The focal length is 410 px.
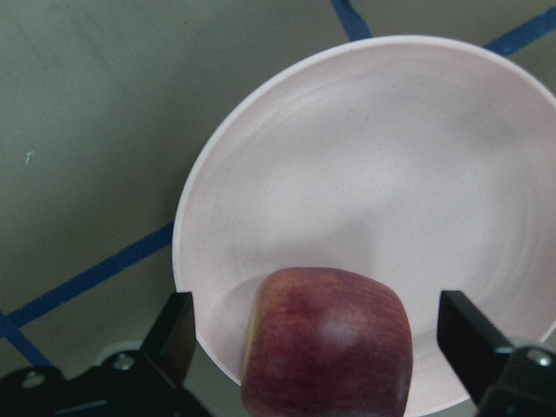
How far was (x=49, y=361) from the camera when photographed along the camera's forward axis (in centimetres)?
23.3

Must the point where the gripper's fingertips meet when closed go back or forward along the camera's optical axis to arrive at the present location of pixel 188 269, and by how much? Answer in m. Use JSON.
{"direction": "forward", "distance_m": 0.030}

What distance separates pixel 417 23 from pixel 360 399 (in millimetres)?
161

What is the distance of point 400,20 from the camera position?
0.18m

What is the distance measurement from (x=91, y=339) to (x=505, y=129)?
0.792 feet

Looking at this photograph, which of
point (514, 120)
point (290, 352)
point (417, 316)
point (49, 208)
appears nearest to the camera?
point (290, 352)

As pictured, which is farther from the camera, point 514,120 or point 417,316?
point 417,316

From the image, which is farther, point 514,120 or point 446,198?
point 446,198

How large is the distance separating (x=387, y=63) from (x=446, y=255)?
0.11 meters

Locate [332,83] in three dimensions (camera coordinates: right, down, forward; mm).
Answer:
(20, -53, 175)

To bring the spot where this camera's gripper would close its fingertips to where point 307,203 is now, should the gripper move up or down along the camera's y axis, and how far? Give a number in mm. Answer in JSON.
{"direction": "up", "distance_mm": 40}

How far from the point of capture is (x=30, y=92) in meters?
0.18

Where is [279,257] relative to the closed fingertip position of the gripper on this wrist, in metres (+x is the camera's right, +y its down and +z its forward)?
(-0.014, -0.013, 0.050)

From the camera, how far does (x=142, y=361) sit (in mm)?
101

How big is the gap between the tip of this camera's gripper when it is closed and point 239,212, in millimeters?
62

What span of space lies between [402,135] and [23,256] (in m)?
0.20

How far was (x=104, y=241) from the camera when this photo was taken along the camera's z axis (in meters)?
0.21

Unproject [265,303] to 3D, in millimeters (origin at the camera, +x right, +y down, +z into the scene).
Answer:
(-8, 39, 164)

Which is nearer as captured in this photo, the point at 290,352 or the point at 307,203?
the point at 290,352

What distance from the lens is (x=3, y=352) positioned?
231 mm

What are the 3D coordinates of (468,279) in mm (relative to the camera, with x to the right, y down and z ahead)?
(99, 39, 219)

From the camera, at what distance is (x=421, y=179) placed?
20.0cm

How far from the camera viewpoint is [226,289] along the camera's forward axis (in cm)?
20.5

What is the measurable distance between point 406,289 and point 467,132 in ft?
0.29

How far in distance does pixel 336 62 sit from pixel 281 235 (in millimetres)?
86

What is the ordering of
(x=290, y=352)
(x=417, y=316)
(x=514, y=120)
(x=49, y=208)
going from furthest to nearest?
1. (x=417, y=316)
2. (x=49, y=208)
3. (x=514, y=120)
4. (x=290, y=352)

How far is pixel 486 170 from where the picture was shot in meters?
0.20
